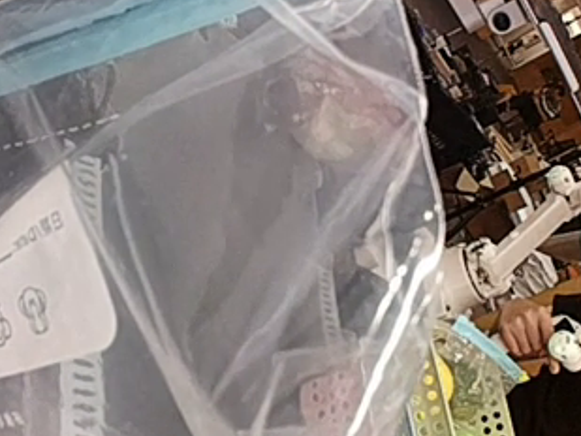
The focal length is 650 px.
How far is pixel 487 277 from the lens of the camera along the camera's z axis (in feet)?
3.329

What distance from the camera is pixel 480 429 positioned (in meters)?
0.663

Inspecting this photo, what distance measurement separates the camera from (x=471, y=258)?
40.42 inches

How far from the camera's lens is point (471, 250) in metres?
1.046

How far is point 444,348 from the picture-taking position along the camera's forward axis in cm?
62.2
